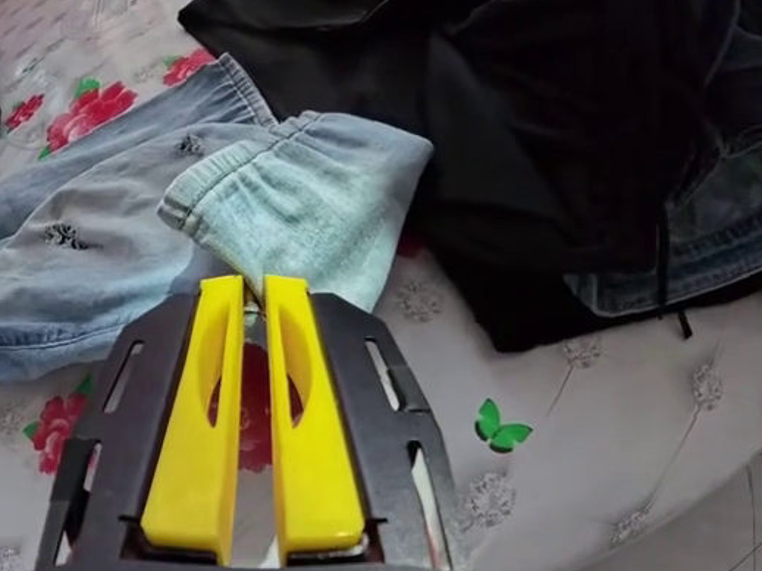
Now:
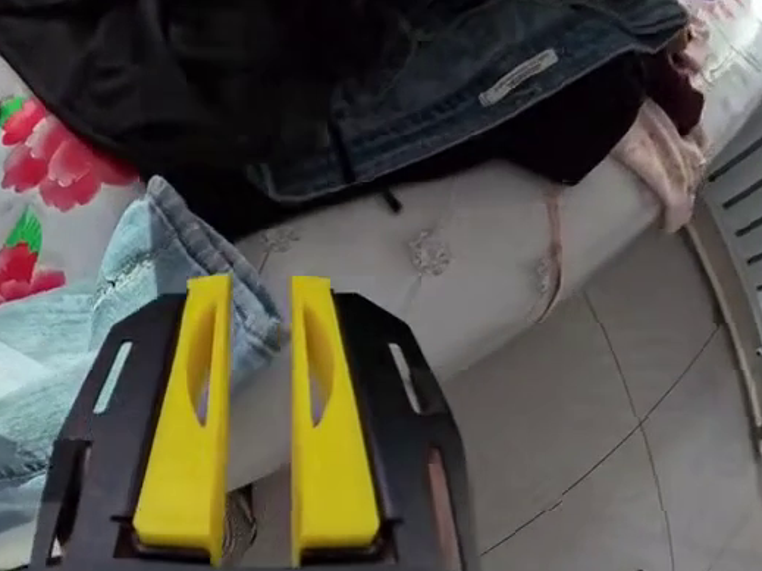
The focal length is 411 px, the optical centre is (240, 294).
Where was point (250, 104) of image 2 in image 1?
[594, 204]
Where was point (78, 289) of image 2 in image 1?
hidden
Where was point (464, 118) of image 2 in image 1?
[756, 249]
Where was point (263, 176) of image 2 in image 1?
[588, 287]
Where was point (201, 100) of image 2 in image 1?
[547, 188]
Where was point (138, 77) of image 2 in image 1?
[449, 138]
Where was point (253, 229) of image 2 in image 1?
[556, 338]
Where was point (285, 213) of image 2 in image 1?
[593, 326]
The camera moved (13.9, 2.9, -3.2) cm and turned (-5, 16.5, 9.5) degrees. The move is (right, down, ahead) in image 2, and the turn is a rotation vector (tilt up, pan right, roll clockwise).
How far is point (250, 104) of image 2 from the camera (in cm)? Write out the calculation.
Match in image 1: (594, 204)
Lens distortion: too large to triangulate
Estimated depth ≈ 28.1 cm
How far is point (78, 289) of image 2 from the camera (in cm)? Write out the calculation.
Match in image 1: hidden, so can't triangulate
Estimated depth ≈ 33.7 cm
